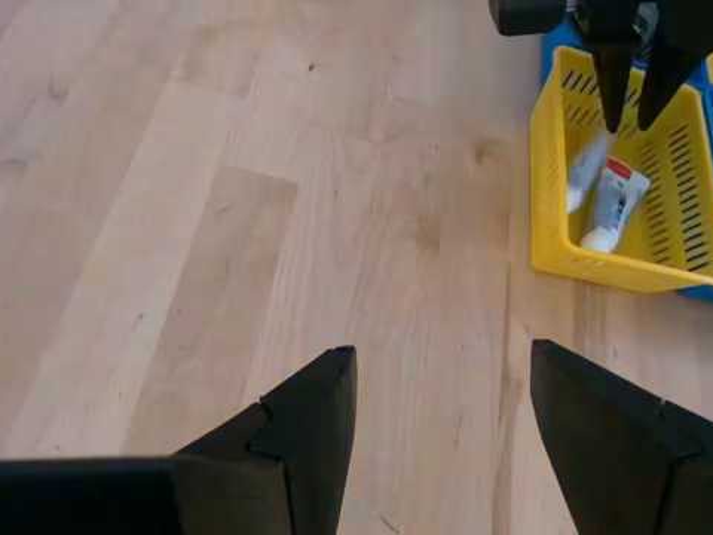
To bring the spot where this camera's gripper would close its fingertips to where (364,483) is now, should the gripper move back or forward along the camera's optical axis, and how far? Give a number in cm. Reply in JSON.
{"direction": "forward", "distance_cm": 13.2}

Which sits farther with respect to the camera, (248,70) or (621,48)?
(248,70)

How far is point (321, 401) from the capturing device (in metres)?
0.076

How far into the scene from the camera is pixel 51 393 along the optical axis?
0.233 meters

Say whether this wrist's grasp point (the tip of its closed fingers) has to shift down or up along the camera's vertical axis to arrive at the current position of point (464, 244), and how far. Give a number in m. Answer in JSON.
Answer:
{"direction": "up", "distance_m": 0.035}

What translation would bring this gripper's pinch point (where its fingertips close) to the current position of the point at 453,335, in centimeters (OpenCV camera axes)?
(3.8, 1.9, 17.0)

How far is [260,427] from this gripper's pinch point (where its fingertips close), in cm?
5.2

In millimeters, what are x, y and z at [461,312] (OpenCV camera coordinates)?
(63, 27, 284)

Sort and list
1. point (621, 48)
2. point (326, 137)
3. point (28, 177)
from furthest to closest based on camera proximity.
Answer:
1. point (326, 137)
2. point (28, 177)
3. point (621, 48)

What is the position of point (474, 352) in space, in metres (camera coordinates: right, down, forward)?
(0.069, 0.050, 0.276)

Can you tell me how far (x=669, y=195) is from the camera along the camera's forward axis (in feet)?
1.029

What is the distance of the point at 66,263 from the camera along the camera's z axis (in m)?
0.257

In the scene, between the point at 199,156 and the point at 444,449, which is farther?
the point at 199,156

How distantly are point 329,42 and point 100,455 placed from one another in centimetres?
28.9

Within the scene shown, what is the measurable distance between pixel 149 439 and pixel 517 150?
29.1 centimetres

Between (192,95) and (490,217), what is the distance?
20.4 centimetres

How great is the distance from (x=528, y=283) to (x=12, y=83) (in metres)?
0.326

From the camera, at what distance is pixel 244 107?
1.022 feet

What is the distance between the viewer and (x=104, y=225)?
268 millimetres

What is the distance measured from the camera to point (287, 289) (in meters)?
0.272

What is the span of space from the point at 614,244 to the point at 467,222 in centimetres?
9.5

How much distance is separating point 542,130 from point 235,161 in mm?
197

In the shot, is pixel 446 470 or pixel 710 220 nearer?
pixel 446 470

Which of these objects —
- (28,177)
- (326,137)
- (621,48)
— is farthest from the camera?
(326,137)

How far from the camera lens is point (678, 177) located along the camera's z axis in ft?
1.020

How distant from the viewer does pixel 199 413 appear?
240 mm

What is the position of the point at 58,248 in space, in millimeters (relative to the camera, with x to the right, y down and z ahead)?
(-152, -9, 259)
